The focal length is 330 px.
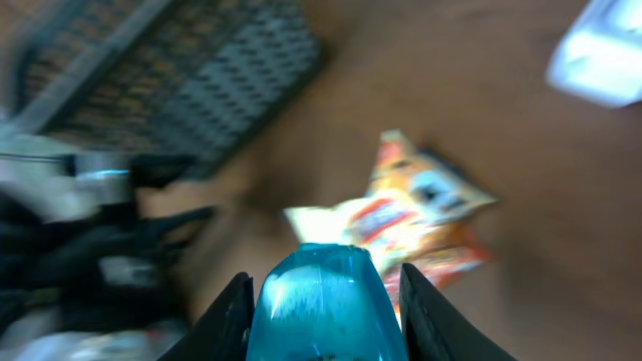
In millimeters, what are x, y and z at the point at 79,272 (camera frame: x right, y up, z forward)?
(-263, -103, 355)

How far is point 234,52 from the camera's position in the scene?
441 mm

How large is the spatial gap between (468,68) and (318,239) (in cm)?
32.4

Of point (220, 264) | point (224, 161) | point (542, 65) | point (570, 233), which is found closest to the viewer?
point (570, 233)

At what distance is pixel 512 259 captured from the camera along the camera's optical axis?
1.135 feet

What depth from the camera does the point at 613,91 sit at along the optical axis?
34.5 cm

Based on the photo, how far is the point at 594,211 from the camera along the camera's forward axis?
0.332m

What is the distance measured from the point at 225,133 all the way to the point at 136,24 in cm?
21.2

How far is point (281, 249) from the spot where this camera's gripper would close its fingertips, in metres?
0.387

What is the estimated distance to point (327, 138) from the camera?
0.519 m

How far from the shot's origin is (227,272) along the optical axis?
49.7 centimetres

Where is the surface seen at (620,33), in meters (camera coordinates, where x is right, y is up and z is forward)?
(0.307, 0.148, 0.328)

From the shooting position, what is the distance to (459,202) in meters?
0.352

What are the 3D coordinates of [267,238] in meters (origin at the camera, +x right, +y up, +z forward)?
(-0.077, -0.089, 0.491)

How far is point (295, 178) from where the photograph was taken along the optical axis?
51.3cm

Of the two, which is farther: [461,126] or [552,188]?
[461,126]

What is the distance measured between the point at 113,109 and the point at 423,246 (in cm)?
40.6

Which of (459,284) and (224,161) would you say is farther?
(224,161)

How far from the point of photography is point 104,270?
1.287 feet

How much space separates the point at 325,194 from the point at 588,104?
0.339 metres

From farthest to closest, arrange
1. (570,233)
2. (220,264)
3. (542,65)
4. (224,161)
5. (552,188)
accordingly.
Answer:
(224,161), (220,264), (542,65), (552,188), (570,233)

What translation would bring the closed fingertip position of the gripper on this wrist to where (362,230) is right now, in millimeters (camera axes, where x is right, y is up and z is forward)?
(52, -25, 283)

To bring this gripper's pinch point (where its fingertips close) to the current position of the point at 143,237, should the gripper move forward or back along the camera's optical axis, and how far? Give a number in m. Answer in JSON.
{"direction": "forward", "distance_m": 0.248}

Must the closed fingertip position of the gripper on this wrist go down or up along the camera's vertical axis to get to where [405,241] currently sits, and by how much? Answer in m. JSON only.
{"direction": "down", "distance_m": 0.037}

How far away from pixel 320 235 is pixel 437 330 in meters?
0.314

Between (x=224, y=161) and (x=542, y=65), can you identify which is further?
(x=224, y=161)

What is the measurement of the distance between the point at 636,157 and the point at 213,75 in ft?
1.646
